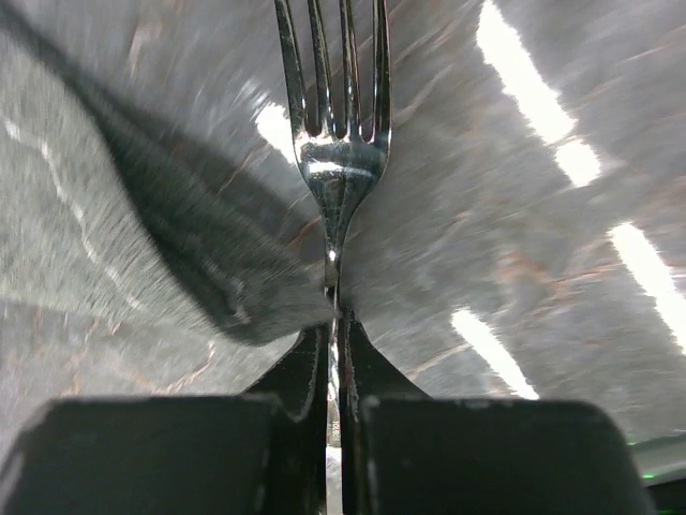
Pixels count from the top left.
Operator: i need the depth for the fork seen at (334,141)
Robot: 4.1 inches
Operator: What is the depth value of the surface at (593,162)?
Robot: 4.3 inches
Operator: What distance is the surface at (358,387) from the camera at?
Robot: 3.1 inches
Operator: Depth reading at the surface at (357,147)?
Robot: 4.1 inches
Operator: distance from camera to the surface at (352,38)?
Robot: 3.9 inches
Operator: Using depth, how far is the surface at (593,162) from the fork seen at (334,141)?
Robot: 2.7 inches
